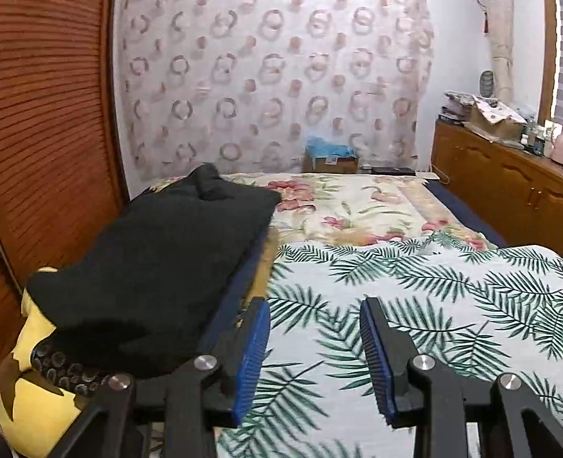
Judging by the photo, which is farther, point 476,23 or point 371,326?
point 476,23

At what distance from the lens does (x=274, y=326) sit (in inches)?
11.71

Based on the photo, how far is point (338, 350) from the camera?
10.52 inches

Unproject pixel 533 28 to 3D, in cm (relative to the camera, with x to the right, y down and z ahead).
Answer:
(165.4, -140.0, 110.8)

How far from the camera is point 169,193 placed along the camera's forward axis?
1.026ft

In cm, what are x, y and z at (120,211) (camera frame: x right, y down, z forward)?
(-69.9, -7.3, 114.9)

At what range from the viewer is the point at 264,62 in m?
1.767

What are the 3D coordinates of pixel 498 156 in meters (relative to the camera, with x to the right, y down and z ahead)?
(1.276, -0.438, 1.385)

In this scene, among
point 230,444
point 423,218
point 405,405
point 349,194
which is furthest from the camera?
point 349,194

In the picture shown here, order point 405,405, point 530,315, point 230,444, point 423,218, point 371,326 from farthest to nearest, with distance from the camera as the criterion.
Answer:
1. point 423,218
2. point 530,315
3. point 230,444
4. point 371,326
5. point 405,405

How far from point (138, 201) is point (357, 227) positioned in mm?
836

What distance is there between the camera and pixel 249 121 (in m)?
1.958

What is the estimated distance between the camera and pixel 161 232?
243mm

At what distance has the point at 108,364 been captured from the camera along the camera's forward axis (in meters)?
0.166

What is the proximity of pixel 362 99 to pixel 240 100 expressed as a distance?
0.856 m

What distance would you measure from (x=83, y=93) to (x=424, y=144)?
226.4cm

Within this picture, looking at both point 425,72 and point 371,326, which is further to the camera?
point 425,72

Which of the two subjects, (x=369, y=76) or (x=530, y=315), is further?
(x=369, y=76)

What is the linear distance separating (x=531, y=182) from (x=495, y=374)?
148.1 centimetres

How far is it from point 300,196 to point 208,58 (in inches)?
48.71

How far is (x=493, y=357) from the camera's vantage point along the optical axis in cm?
24.0

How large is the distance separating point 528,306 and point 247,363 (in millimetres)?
420

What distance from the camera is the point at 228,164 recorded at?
2092 mm
